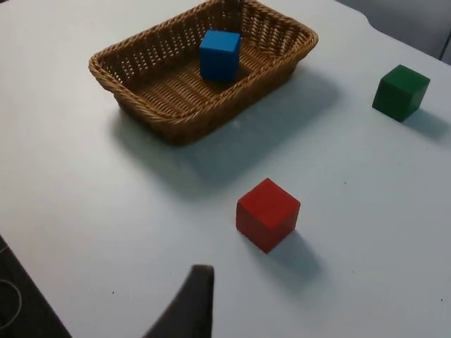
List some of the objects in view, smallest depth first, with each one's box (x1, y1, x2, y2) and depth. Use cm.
1. red cube: [236, 178, 301, 253]; 44.3 cm
2. green cube: [373, 65, 430, 122]; 58.1 cm
3. blue cube: [199, 30, 240, 82]; 61.1 cm
4. brown wicker basket: [89, 0, 318, 145]; 65.6 cm

